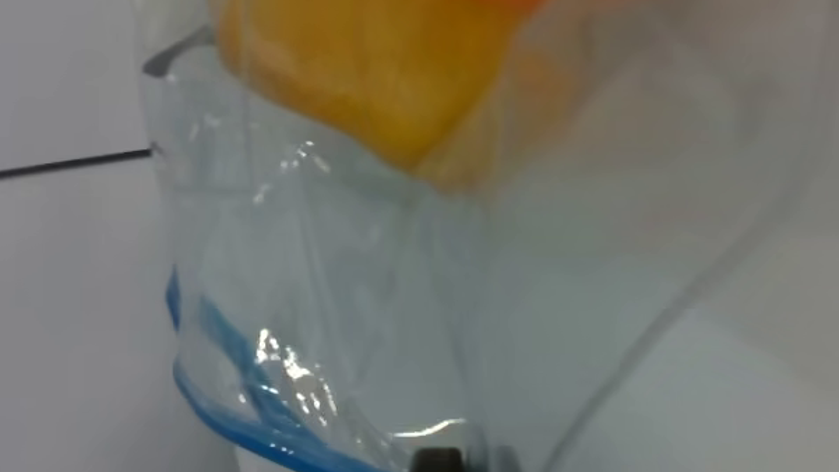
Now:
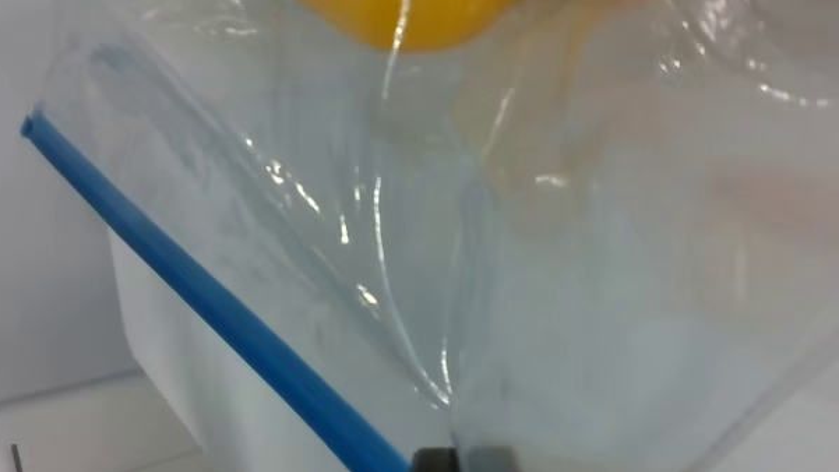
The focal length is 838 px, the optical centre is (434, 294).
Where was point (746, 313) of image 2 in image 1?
out of view
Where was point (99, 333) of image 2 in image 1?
out of view
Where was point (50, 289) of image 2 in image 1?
[168, 464]
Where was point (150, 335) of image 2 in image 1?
out of view
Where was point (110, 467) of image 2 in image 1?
out of view
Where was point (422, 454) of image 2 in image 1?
on the gripper
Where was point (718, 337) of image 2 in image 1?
out of view
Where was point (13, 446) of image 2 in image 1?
out of view
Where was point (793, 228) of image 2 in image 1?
out of view
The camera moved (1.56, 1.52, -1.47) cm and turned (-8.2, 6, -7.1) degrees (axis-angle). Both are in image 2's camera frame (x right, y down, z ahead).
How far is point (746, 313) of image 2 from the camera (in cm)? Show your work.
Same point in image 1: out of view, so can't triangulate
Estimated depth ≈ 17.4 cm
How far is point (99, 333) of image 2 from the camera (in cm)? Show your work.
Same point in image 1: out of view, so can't triangulate
Estimated depth ≈ 89.2 cm
